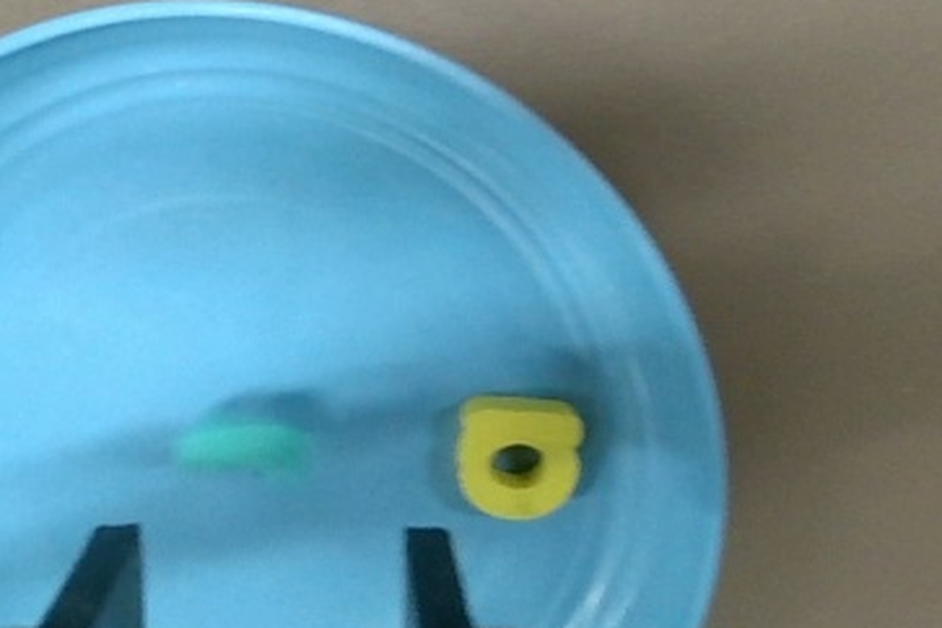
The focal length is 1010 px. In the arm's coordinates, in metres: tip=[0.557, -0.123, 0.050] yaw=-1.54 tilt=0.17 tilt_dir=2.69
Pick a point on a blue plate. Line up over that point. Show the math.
Blue plate: at (144, 221)
Spot straight below the gripper: (303, 432)
Error right in the image ≈ -0.033 m
Error up in the image ≈ 0.047 m
Image right, in the arm's axes = (cos(yaw), sin(yaw)) = (cos(-1.54), sin(-1.54)) = (0.031, -1.000)
Image up, in the arm's axes = (-sin(yaw), cos(yaw)) = (1.000, 0.031)
Move = error right × image right + error up × image up = -0.033 × (0.031, -1.000) + 0.047 × (1.000, 0.031) = (0.046, 0.034) m
Target = tip + move = (0.557, -0.123) + (0.046, 0.034) = (0.603, -0.089) m
Length of the move = √(0.046² + 0.034²) = 0.057 m
Already lined up (within 0.02 m)? 0.057 ≥ 0.02, so no
